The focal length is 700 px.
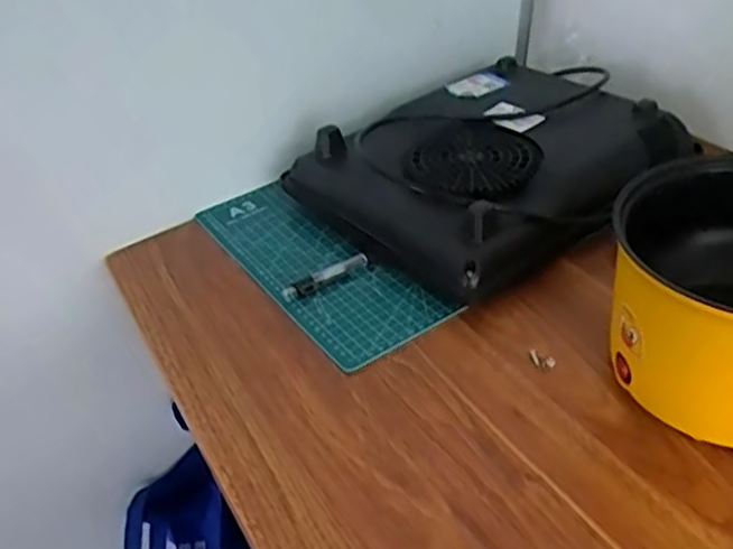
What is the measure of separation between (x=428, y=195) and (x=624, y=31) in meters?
0.395

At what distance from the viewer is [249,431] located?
505mm

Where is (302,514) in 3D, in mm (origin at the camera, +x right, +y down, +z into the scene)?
(-41, 151, 443)

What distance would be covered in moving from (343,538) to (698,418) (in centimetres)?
23.3

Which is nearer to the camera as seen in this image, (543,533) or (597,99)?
(543,533)

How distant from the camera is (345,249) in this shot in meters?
0.664

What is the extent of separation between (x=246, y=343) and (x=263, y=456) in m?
0.118

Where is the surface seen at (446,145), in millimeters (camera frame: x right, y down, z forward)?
(77, -124, 675)

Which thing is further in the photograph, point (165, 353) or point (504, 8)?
point (504, 8)

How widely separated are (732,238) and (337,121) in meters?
0.460

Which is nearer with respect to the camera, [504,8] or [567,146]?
[567,146]

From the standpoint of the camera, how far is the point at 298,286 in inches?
24.02

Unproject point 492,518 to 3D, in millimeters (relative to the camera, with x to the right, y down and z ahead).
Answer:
(77, 148, 429)

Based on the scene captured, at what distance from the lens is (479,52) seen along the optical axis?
87.1 centimetres

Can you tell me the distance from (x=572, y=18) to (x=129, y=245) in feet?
1.966

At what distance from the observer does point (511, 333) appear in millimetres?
547

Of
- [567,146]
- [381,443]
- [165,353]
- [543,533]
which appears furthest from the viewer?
[567,146]

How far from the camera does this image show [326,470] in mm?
466

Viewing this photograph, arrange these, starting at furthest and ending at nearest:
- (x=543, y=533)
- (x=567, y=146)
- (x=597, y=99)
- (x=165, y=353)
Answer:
(x=597, y=99) → (x=567, y=146) → (x=165, y=353) → (x=543, y=533)

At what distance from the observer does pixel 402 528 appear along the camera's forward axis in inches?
16.99

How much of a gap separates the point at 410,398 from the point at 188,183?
328mm

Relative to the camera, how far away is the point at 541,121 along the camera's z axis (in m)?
0.700

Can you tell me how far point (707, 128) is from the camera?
2.427 feet
